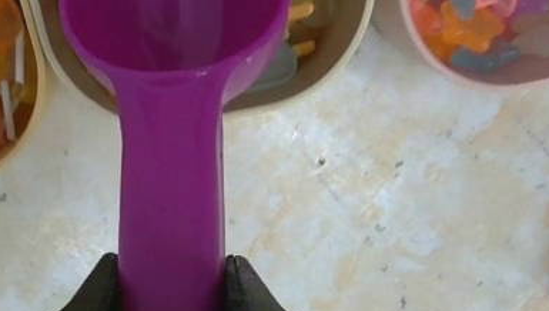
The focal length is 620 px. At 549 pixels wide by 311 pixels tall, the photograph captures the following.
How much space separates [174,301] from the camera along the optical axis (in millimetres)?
116

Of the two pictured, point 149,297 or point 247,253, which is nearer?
point 149,297

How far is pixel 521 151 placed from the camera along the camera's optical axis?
10.44 inches

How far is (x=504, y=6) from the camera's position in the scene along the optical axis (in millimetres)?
225

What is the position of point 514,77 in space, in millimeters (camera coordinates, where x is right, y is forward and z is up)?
(75, 213, 24)

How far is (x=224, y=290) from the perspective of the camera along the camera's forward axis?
123 millimetres

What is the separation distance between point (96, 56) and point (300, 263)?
0.528 ft

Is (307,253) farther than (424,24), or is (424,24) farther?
(307,253)

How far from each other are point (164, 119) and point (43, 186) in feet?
0.445

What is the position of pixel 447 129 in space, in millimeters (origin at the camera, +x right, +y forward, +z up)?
(66, 257, 10)

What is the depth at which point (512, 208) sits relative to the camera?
273 millimetres

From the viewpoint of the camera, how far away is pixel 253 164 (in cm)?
24.9

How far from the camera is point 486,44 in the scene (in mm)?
223

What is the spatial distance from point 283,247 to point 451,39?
0.103 meters

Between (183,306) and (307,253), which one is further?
(307,253)

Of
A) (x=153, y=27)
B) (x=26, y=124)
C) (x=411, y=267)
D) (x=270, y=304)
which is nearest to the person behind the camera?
(x=270, y=304)

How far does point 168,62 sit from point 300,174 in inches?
4.95

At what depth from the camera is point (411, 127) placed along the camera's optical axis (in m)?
0.254

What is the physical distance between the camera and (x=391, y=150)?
0.256 meters

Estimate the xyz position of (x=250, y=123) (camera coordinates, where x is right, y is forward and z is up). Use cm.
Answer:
(-1.0, 24.3, 1.2)

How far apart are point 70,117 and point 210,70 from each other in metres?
0.123

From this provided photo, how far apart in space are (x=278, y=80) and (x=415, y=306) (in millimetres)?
132

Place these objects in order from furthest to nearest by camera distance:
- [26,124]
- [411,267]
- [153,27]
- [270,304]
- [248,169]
1. [411,267]
2. [248,169]
3. [26,124]
4. [153,27]
5. [270,304]
